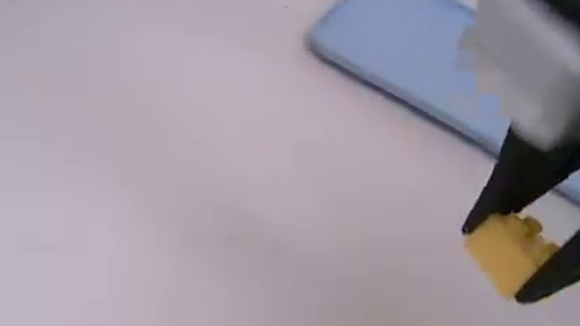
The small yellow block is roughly 3.1 centimetres across.
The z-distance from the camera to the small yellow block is 23.3 centimetres.
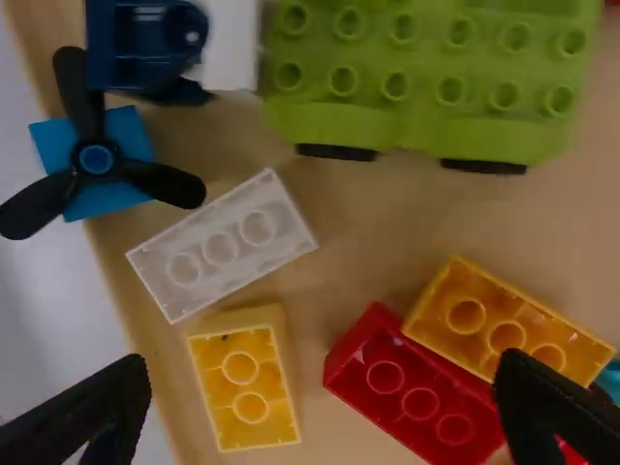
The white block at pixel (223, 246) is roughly 3.3 centimetres across.
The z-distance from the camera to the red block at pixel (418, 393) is 13.8 centimetres.
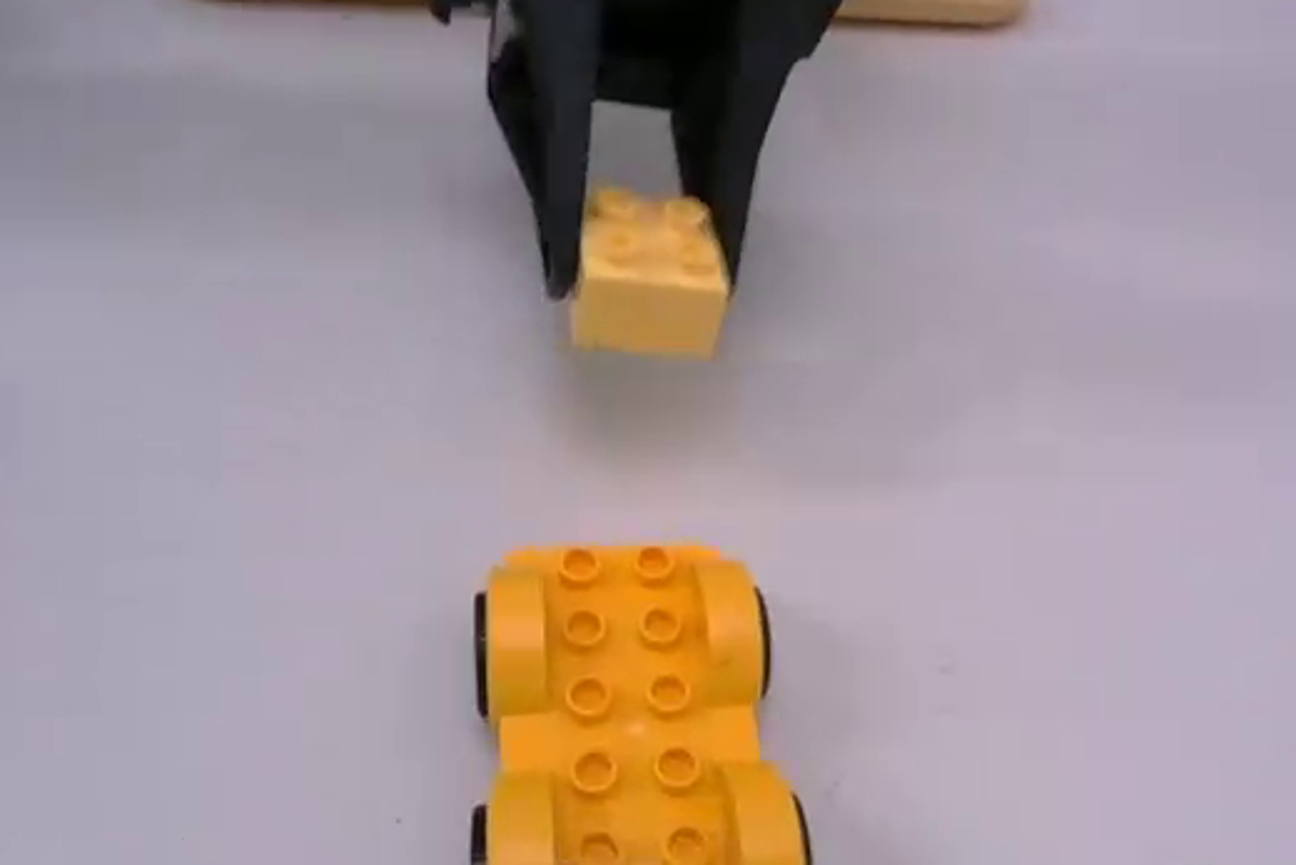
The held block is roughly 3.2 centimetres across.
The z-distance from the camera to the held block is 21.0 centimetres.
